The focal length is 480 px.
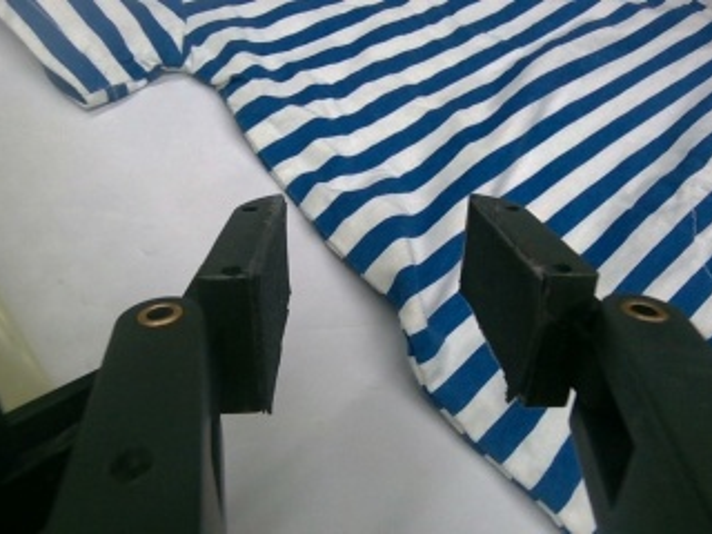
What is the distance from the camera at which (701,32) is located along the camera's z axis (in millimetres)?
275

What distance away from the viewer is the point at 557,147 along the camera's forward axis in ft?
0.699

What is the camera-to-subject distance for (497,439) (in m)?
0.144

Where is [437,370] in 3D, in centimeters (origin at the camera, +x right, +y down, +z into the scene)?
(2.5, 3.2, 14.9)

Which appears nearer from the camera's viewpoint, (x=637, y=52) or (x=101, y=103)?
(x=101, y=103)

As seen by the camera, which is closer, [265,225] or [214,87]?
[265,225]

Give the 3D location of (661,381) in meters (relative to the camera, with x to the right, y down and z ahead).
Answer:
(0.039, 0.015, 0.062)

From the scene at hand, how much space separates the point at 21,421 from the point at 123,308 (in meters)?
0.089

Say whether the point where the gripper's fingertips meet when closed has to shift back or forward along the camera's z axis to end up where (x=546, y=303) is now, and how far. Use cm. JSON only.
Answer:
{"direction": "back", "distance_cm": 2.7}

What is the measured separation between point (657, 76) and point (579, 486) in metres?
0.216

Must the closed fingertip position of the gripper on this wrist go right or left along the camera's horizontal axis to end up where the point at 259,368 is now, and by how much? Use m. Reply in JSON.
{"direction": "left", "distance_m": 0.021}

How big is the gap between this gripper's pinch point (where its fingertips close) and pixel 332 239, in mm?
62

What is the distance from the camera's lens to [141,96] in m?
0.193

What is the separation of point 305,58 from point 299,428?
0.158 m

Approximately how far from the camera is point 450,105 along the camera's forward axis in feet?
0.697

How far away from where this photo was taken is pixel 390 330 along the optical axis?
0.159m

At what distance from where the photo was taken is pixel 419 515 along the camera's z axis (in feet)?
0.437

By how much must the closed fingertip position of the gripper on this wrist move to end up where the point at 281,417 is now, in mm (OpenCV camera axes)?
(-26, 48, 32)

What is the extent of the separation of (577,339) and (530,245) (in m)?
0.018

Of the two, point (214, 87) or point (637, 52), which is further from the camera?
point (637, 52)

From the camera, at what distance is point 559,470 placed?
0.141 metres

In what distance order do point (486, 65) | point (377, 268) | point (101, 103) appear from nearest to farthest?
point (377, 268) → point (101, 103) → point (486, 65)

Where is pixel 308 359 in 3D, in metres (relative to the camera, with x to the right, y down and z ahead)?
(-0.015, 0.029, 0.150)

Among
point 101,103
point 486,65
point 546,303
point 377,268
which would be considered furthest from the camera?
point 486,65

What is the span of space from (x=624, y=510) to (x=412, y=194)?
0.447 feet

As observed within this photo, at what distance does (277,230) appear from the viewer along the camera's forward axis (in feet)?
0.339

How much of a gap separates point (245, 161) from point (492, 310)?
0.396 ft
